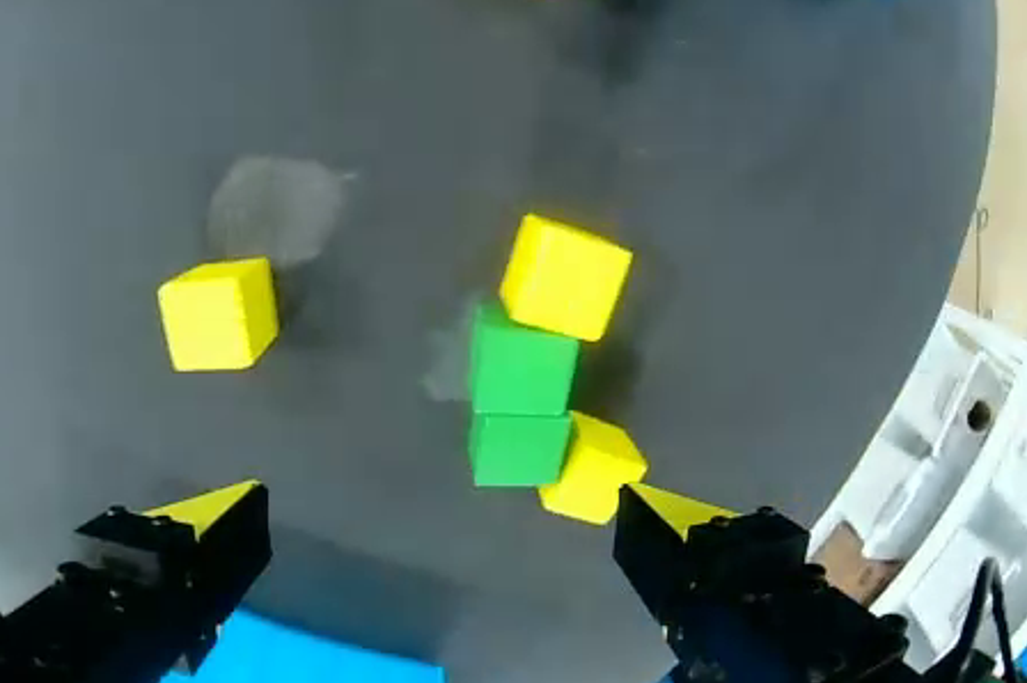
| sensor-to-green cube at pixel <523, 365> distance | 0.145 metres. |
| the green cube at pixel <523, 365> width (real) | 0.032 metres. |
